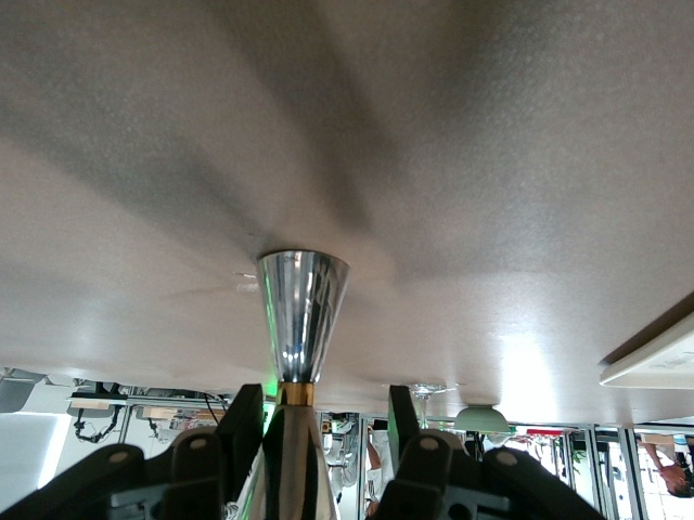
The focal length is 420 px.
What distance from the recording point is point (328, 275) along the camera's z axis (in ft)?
0.54

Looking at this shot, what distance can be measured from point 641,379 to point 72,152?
0.46 m

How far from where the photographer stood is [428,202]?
0.411 ft

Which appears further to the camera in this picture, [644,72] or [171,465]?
[171,465]

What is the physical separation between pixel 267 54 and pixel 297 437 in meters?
0.12

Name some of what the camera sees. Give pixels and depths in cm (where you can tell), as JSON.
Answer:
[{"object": "bowl", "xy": [479, 418], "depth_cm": 98.0}, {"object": "jigger", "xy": [301, 314], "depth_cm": 15.8}, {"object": "wine glass", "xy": [433, 389]}]

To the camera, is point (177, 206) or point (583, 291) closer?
point (177, 206)

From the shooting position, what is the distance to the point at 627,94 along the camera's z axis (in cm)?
8.2

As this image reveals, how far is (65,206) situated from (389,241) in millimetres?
112

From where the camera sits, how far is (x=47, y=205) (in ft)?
0.46

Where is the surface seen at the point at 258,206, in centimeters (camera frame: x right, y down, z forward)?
(-2.9, -1.8, 13.3)

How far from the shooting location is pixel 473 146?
0.329 feet

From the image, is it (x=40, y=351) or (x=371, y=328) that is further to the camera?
(x=40, y=351)

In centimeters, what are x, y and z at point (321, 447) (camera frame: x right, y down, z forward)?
(-1.0, 6.5, 14.8)

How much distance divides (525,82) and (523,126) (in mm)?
13

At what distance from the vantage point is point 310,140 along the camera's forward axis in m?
0.10

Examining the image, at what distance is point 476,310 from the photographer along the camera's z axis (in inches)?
9.04

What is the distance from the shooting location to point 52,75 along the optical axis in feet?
0.28
